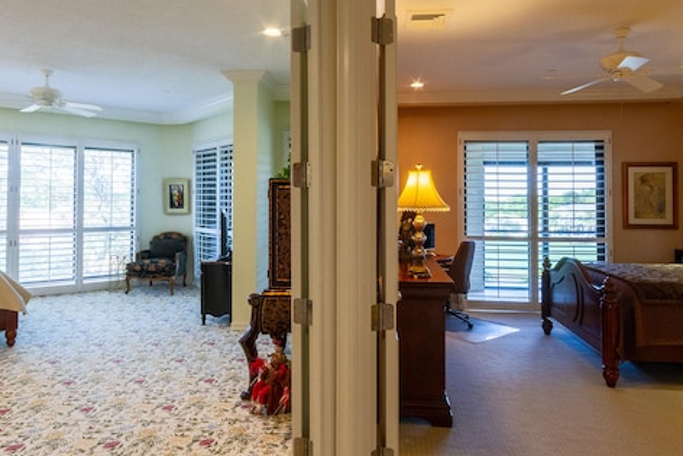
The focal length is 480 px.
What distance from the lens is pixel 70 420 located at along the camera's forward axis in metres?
2.82

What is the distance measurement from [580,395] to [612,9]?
280 cm

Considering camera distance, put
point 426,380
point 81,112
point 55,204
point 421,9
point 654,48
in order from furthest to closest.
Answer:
point 55,204 → point 81,112 → point 654,48 → point 421,9 → point 426,380

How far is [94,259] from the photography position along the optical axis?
7267 mm

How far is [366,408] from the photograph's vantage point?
1.78 m

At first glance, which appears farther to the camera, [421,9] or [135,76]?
[135,76]

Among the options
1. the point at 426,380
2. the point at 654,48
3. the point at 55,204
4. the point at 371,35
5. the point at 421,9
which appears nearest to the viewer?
the point at 371,35

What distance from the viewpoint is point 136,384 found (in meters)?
3.44

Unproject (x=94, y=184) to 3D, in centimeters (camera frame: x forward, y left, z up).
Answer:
(730, 383, 67)

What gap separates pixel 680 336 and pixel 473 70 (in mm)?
3075

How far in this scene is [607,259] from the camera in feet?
20.4

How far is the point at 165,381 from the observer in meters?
3.51

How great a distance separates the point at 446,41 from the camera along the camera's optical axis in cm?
431

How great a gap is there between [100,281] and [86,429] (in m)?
5.13

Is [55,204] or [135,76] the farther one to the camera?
[55,204]

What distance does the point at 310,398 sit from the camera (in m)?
1.85

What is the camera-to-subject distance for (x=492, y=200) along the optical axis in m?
6.31

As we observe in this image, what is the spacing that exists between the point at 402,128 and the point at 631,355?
149 inches

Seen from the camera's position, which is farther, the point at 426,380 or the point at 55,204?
the point at 55,204

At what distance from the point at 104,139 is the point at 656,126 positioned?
7.60 m

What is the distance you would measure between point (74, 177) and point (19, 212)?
2.99 feet

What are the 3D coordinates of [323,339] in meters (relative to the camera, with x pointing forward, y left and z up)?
(1.79, 0.07, -0.42)

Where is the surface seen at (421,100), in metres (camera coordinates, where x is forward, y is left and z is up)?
(6.07, -0.97, 1.55)
